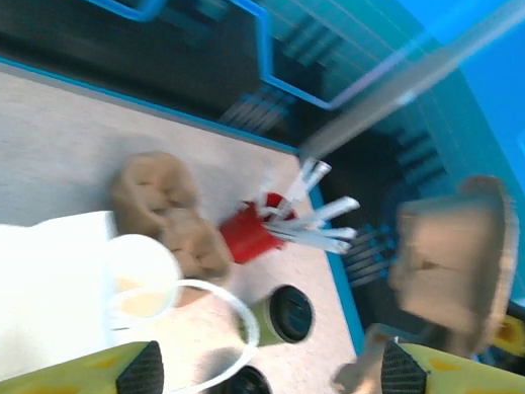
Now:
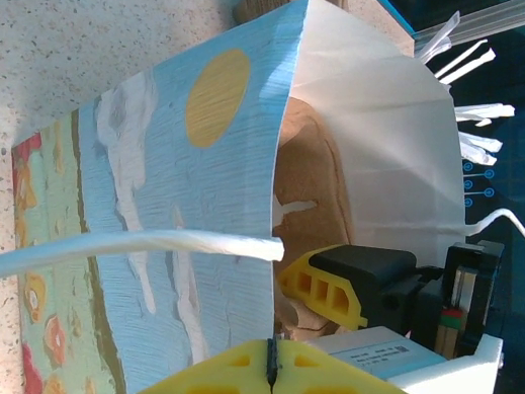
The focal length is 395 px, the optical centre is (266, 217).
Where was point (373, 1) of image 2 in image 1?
[244, 144]
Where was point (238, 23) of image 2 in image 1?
[114, 212]
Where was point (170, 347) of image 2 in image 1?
out of view
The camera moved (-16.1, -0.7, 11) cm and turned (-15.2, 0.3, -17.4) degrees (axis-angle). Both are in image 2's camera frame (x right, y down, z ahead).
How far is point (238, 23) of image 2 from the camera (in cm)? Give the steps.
In image 1: (114, 212)
Lens distortion: small
Without the rotation = (114, 212) rotated by (15.2, -0.3, 17.4) degrees = (128, 56)
Parallax in x = 128 − 238 = -110 px
Pixels from centre = 128 − 266 = -138 px
Depth = (focal length × move right − pixels from centre × move ahead) / parallax = (395 × (-16.1) − (-138) × 11) / (-110) = (-6359.5 − (-1518)) / (-110) = -4841.5 / (-110) = 44.0 cm
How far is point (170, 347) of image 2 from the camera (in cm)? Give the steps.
In image 1: out of view, so can't triangulate
Estimated depth ≈ 13.8 cm
